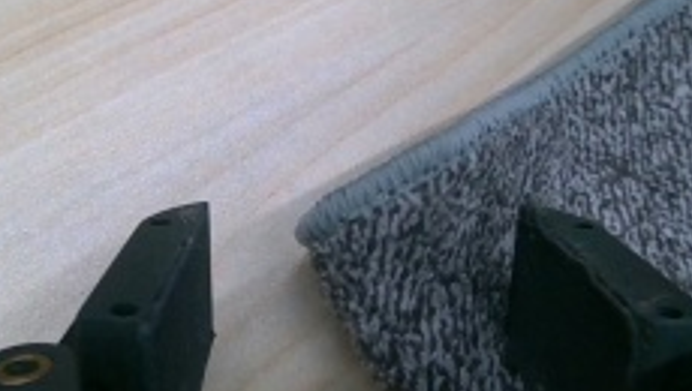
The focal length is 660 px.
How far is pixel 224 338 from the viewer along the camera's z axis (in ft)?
0.381

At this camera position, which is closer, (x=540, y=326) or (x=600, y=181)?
(x=540, y=326)

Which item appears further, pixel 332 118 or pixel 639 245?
pixel 332 118

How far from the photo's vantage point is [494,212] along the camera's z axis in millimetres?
108

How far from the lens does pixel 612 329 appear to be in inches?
2.87

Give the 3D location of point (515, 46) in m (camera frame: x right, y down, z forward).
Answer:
(0.039, -0.034, 0.153)

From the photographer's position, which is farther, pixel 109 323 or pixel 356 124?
pixel 356 124

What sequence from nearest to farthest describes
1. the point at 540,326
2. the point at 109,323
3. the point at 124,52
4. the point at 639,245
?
the point at 109,323 → the point at 540,326 → the point at 639,245 → the point at 124,52

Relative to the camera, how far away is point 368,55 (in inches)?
5.74

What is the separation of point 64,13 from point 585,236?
0.113 m

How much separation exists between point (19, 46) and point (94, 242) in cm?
4.7

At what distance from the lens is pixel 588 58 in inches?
5.20

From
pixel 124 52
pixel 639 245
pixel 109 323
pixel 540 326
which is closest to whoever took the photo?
pixel 109 323

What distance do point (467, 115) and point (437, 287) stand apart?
0.131ft

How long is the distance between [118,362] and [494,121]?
78 millimetres

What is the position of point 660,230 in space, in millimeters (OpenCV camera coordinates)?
(52, 6, 112)

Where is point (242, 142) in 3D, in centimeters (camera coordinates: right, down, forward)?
(-2.1, -1.1, 13.2)

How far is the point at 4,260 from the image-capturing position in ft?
0.377

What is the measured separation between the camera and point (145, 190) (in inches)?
4.91

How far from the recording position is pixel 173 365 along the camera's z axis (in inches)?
3.02

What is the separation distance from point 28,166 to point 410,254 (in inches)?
2.98

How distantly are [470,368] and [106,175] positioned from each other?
76 millimetres

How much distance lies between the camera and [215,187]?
0.418 ft
